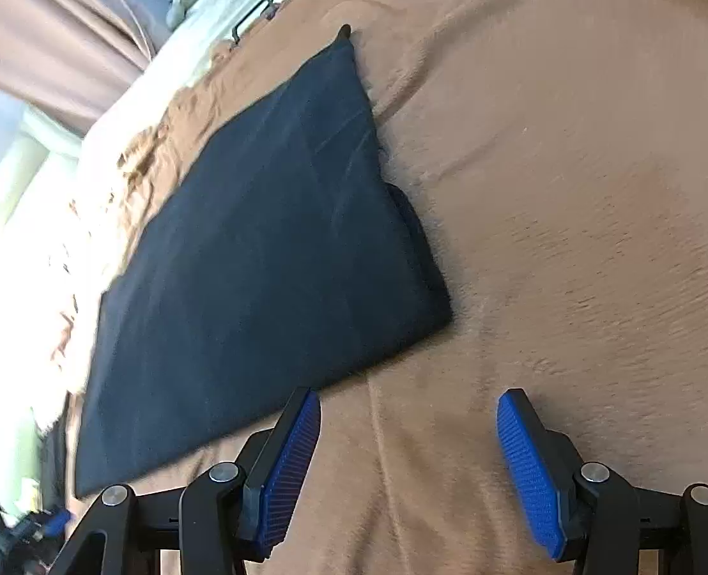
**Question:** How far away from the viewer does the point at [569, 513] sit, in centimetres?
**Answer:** 6.0 centimeters

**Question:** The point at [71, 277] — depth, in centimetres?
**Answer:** 99.7 centimeters

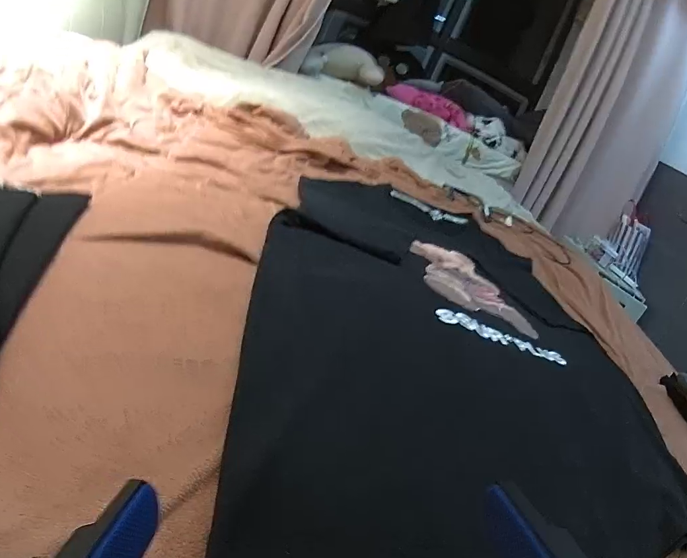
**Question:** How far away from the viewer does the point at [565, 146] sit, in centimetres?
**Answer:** 164.2 centimeters

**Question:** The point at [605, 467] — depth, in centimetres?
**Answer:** 28.8 centimeters

